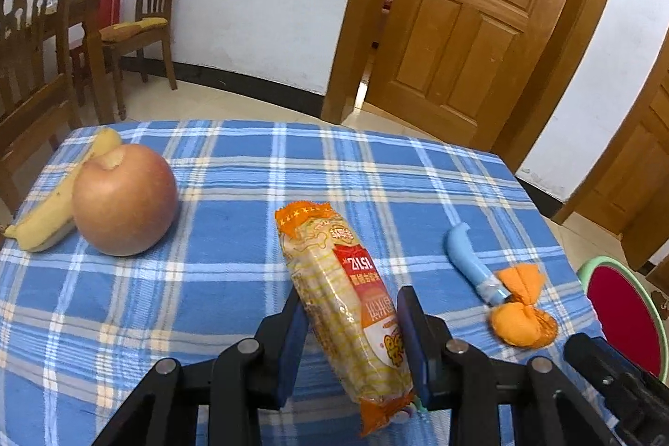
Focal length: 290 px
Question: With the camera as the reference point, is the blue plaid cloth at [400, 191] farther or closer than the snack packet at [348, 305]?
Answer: farther

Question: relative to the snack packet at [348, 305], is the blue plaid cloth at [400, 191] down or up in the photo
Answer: up

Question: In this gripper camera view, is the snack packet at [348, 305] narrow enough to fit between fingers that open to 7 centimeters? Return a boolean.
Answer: true

